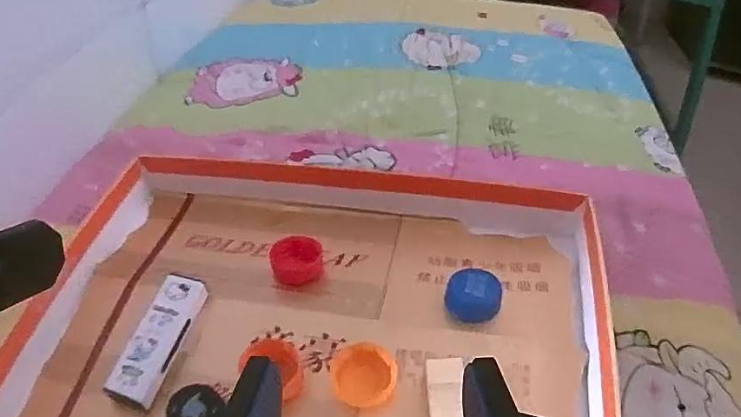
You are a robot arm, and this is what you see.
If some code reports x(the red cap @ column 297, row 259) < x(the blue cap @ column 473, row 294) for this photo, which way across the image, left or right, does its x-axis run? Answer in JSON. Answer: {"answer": "right"}
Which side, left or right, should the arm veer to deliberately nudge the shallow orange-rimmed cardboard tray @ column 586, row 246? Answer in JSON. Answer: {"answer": "right"}
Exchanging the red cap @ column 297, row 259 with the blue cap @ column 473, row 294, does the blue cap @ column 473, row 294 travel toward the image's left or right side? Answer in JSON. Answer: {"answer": "left"}
